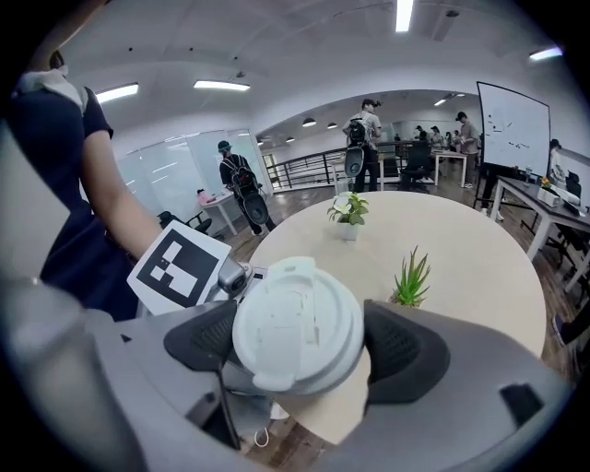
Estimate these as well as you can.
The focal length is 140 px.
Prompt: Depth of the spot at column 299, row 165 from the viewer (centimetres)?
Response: 397 cm

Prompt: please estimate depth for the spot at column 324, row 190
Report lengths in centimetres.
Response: 354 cm

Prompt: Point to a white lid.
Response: column 295, row 335

